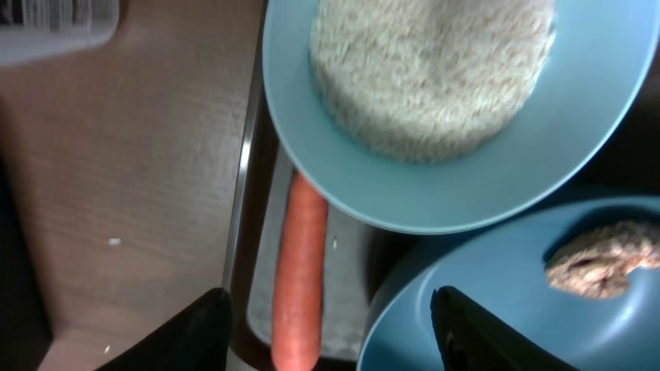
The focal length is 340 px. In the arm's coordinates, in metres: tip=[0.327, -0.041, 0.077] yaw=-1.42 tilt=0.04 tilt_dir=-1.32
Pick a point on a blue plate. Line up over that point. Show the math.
Blue plate: pixel (599, 333)
Spot straight below the gripper: (324, 192)
Error right in the picture ~ 0.183 m
Error up in the picture ~ -0.111 m
Picture right, in the arm's axes = (cos(yaw), sin(yaw)) = (cos(-1.42), sin(-1.42)) = (0.150, -0.989)
Picture up, in the arm's axes = (-sin(yaw), cos(yaw)) = (0.989, 0.150)
Move = error right * picture right + error up * picture up = 0.183 * (0.150, -0.989) + (-0.111) * (0.989, 0.150) = (-0.082, -0.198) m
Goal = tip + move = (0.327, -0.041) + (-0.082, -0.198) = (0.245, -0.239) m
Length of the move = sqrt((-0.082)**2 + (-0.198)**2) = 0.214 m
Lined up to begin with (within 0.02 m)? 0.214 >= 0.02, so no
